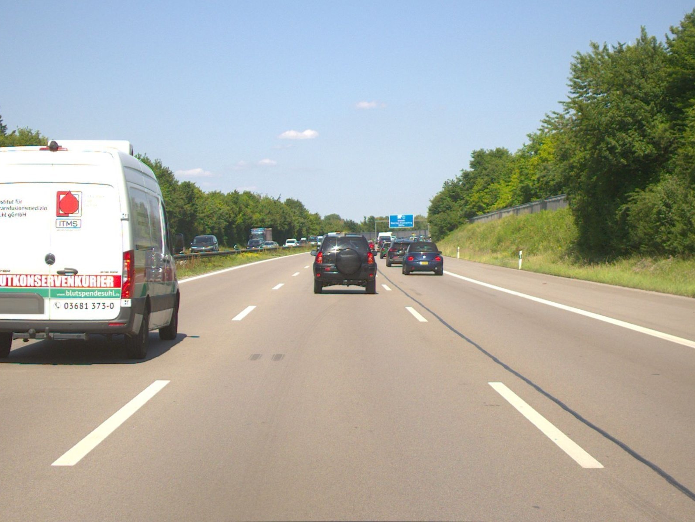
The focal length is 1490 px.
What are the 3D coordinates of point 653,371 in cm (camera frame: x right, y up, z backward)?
(361, -129, -1759)

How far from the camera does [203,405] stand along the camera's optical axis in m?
13.6

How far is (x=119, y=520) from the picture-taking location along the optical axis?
8036 millimetres

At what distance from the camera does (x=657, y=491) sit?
9039mm

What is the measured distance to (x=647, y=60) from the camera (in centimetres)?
6634

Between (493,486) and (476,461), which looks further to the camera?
(476,461)

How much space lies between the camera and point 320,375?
16.6 metres

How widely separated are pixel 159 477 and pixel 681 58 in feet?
197

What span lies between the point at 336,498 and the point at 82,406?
5.17 meters

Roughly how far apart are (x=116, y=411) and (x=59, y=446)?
2090 millimetres

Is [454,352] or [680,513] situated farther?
[454,352]

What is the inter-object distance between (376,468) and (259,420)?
2.68m

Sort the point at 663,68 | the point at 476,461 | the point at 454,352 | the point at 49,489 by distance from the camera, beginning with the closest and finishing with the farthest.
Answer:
1. the point at 49,489
2. the point at 476,461
3. the point at 454,352
4. the point at 663,68

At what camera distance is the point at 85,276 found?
631 inches

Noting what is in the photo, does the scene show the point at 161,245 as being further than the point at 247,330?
No

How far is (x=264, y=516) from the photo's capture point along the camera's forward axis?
8172 millimetres

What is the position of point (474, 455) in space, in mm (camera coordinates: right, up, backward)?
(887, -1347, -10410)

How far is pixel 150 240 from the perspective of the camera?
720 inches

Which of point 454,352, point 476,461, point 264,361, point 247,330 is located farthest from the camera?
point 247,330

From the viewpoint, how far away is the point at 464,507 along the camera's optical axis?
8.53 m

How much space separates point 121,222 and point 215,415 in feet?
12.9

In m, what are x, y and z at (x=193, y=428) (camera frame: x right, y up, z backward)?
(-1.23, -1.33, -11.95)

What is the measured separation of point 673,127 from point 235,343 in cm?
4504
